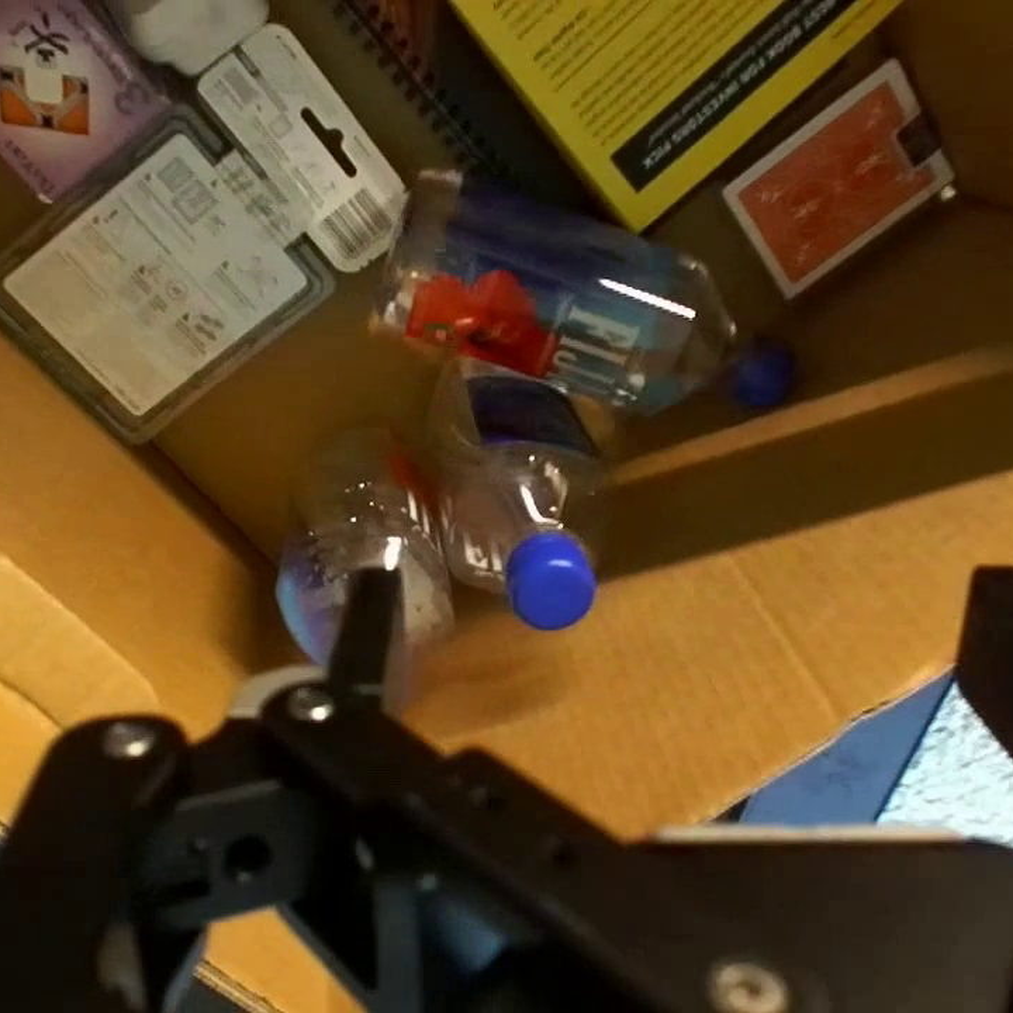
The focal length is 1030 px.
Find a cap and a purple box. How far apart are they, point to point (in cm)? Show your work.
Cap: pixel (550, 574), depth: about 35.1 cm
Purple box: pixel (37, 72), depth: about 37.2 cm
Offset across the image: about 25.8 cm
Depth offset = 37.2 - 35.1 = 2.1 cm
Distance = sqrt(offset across the image^2 + depth offset^2) = sqrt(25.8^2 + 2.1^2) = 25.9 cm
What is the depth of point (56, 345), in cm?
45.6
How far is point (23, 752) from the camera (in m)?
0.304
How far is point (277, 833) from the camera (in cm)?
11.4
